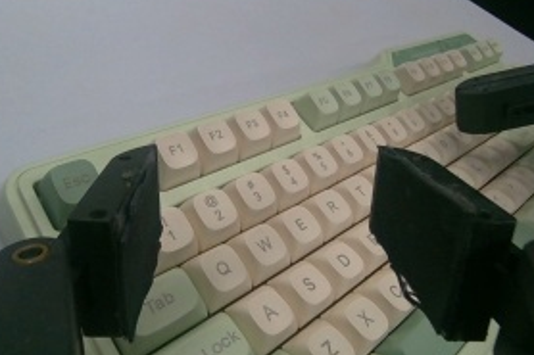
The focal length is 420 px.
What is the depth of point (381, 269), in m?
0.158
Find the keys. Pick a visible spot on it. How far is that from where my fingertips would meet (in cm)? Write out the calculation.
Where the fingertips would meet: pixel (261, 178), depth: about 11.2 cm
Keys: pixel (269, 261), depth: about 14.0 cm
Forward = object depth - fingertip depth = 14.0 - 11.2 = 2.8 cm
Right of the fingertips: about 0.5 cm
Down from the fingertips: about 2.8 cm
Distance = sqrt(forward^2 + right^2 + down^2) = sqrt(2.8^2 + 0.5^2 + 2.8^2) = 4.0 cm
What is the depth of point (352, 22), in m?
0.366
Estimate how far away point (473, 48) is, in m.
0.295
